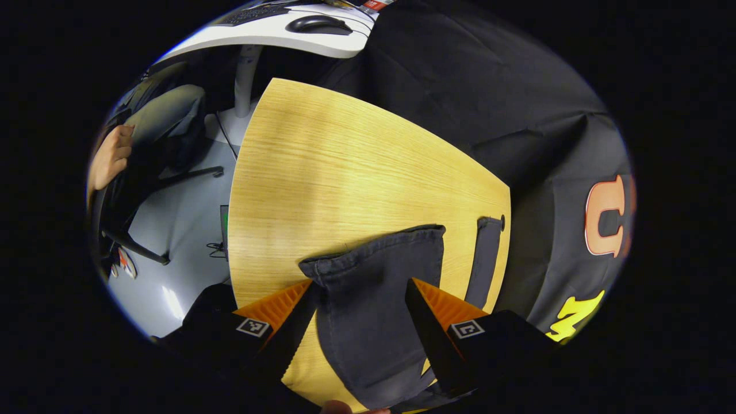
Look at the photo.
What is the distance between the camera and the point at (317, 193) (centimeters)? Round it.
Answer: 14 centimeters.
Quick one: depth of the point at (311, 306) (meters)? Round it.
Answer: 0.12 meters.
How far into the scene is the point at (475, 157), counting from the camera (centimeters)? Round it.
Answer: 66 centimeters.
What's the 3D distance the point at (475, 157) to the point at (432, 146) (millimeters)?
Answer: 595 millimeters.
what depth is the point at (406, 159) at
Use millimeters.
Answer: 196 millimeters.
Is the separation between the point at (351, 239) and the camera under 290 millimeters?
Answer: Yep.
